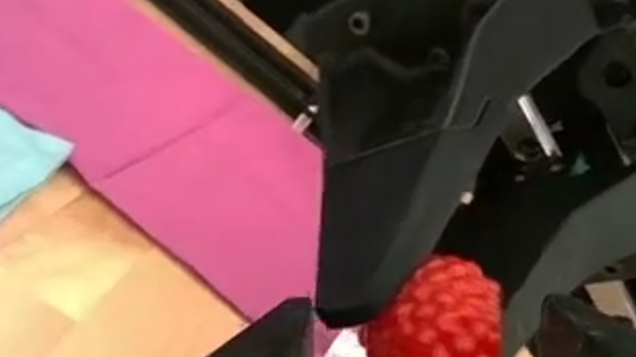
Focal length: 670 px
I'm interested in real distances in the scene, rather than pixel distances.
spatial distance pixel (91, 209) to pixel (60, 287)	0.062 m.
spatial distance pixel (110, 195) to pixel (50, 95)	0.082 m.
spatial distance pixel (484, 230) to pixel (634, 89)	0.047 m.
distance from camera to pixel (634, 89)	0.151 m.
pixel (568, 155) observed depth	0.163 m.
